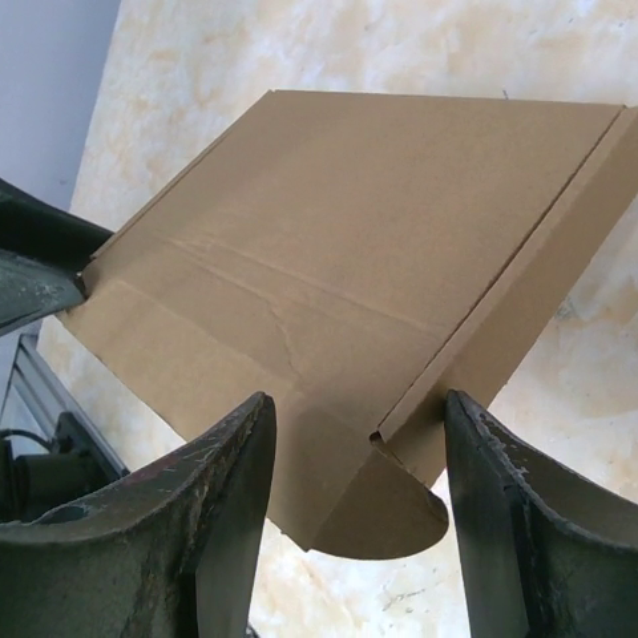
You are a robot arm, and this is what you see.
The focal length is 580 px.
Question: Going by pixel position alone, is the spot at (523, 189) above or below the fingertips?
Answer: above

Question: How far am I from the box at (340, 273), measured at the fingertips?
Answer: 0.056 metres

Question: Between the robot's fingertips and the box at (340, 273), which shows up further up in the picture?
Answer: the box at (340, 273)

